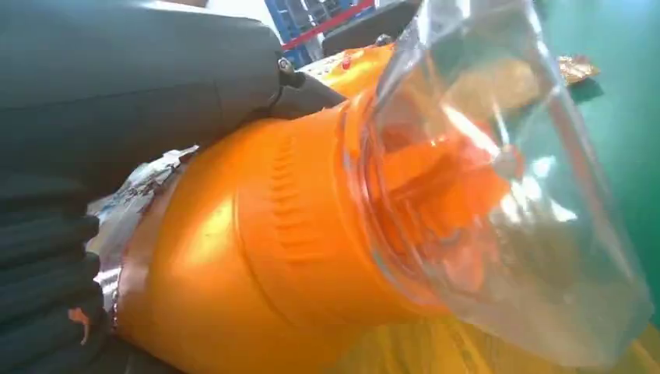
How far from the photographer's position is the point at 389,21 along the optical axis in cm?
67.4
